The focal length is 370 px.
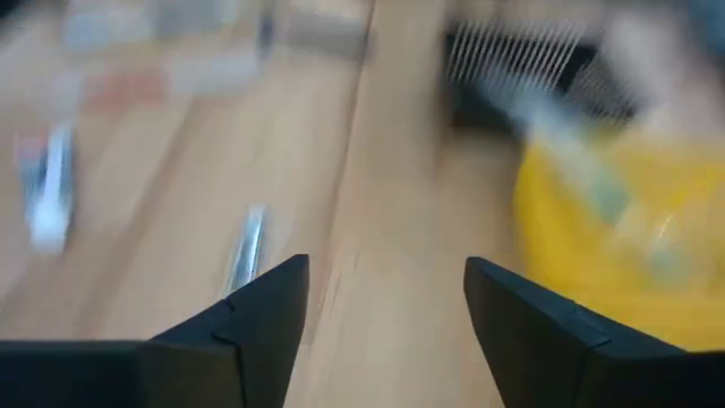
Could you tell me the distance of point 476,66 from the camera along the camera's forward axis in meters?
0.358

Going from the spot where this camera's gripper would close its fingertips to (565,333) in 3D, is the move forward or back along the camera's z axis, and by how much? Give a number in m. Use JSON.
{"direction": "back", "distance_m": 0.047}

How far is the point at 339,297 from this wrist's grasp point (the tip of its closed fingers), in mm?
135

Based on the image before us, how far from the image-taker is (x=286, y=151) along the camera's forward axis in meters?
0.295

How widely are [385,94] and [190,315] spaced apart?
242 mm

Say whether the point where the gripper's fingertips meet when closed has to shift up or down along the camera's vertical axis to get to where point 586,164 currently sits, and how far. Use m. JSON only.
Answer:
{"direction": "up", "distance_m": 0.045}

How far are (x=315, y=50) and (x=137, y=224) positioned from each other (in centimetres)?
23.0

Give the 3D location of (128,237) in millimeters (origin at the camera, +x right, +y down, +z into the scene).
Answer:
(-154, 21, 244)

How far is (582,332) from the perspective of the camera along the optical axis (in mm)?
62

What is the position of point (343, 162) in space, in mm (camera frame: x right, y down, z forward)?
(-12, -34, 293)

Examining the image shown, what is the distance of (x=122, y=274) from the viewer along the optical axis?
0.231m

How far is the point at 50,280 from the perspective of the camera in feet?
0.738

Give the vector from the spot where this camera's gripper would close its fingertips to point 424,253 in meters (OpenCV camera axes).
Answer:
(0.035, 0.015, 0.148)

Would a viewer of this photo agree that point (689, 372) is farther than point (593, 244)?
No

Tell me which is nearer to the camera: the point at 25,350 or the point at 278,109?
the point at 25,350

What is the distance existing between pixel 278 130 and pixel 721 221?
33.1 centimetres

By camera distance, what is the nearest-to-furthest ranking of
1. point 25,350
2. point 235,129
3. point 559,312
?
point 25,350, point 559,312, point 235,129

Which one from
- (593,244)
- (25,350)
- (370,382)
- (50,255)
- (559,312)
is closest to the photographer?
(25,350)

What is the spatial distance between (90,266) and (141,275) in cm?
3.3

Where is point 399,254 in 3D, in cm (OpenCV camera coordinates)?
(2.8, 3.4, 25.5)

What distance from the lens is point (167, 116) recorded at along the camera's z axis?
30.3 centimetres

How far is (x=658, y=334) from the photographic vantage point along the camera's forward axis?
18.9cm

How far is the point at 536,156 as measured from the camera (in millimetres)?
239

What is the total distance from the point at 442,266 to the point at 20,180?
30.4 cm

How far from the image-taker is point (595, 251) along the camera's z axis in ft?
0.880

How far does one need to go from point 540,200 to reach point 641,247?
0.308 feet

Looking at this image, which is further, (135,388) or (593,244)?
(593,244)
